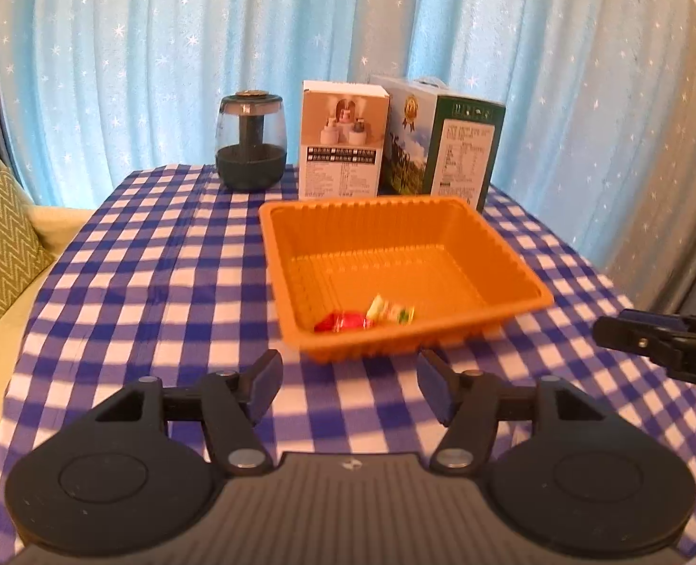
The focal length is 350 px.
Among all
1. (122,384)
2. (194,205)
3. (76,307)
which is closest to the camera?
(122,384)

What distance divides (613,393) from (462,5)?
0.793m

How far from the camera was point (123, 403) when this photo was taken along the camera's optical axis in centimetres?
7.5

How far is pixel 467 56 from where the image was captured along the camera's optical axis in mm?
644

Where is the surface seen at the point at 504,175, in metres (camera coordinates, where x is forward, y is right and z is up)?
(0.878, 0.432, 0.293)

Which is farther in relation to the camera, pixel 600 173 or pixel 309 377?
pixel 600 173

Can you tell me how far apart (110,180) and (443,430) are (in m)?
1.116

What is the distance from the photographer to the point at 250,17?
620mm

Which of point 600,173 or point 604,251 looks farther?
point 604,251

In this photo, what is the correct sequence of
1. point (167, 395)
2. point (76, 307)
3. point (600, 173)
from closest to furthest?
point (167, 395)
point (76, 307)
point (600, 173)

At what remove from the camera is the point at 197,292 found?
0.371 meters

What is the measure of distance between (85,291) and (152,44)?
71.4 centimetres

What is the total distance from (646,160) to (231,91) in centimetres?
123.2

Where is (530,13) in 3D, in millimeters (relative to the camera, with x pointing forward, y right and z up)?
(593, 447, 654)

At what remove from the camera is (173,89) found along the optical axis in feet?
2.422

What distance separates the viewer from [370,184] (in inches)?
22.95

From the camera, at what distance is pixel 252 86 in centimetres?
73.1

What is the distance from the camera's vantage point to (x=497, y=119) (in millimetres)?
468

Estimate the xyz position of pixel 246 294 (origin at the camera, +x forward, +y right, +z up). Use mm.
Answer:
(379, -111, -14)

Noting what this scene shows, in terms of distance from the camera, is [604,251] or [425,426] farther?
[604,251]

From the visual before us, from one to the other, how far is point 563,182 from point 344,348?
0.870 meters

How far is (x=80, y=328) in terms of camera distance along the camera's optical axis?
0.989 feet

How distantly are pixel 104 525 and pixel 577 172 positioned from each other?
1.071 m
